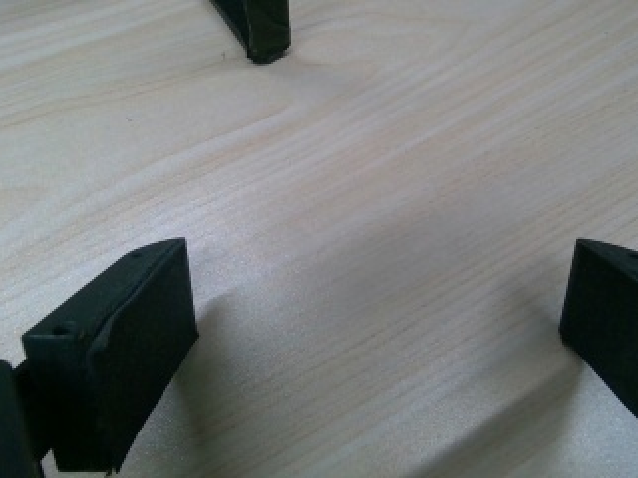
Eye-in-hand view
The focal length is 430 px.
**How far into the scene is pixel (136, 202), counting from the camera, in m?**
0.126 metres

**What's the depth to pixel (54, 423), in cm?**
6.4 centimetres

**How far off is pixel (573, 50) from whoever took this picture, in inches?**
6.0 inches

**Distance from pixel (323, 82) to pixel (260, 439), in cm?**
11.1 centimetres

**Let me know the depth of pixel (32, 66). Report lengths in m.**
0.155 metres

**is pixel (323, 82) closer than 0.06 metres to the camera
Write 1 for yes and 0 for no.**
0

